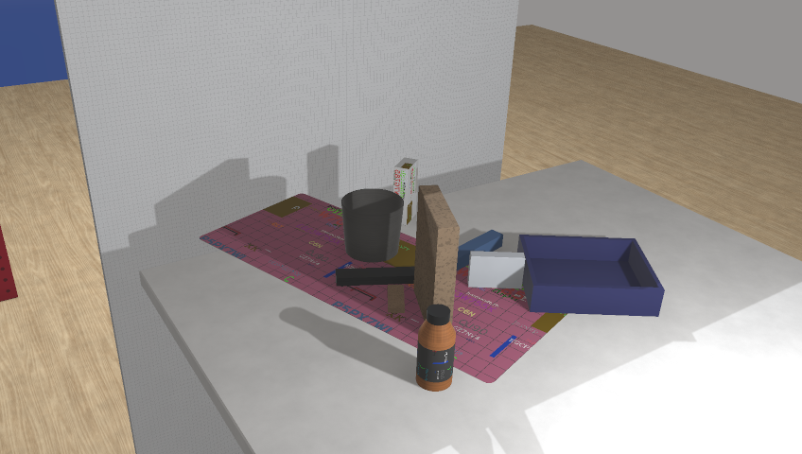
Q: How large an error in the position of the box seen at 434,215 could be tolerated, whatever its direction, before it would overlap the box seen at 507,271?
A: 6.1 cm
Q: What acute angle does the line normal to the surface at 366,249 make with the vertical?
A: 85°
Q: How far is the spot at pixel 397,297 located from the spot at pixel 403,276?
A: 5.6 cm
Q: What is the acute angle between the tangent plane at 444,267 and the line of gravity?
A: 0°
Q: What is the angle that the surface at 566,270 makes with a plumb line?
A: 90°
